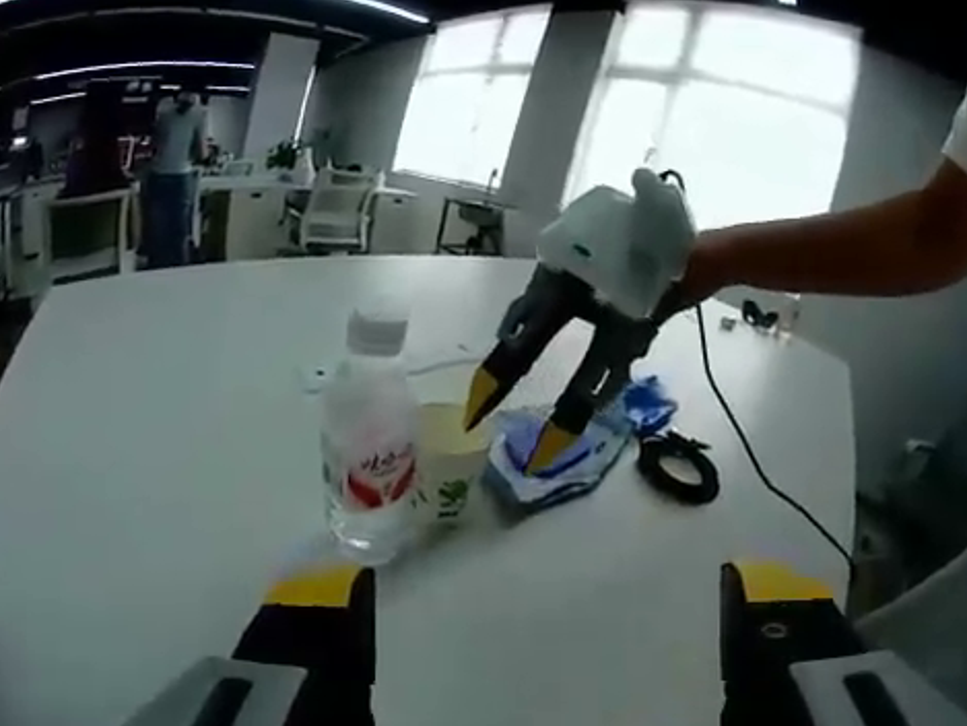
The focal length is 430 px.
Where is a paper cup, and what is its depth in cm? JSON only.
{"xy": [450, 460], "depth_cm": 28.9}
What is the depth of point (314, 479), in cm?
32.3
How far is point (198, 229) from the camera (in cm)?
208.4
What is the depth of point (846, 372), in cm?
142.0
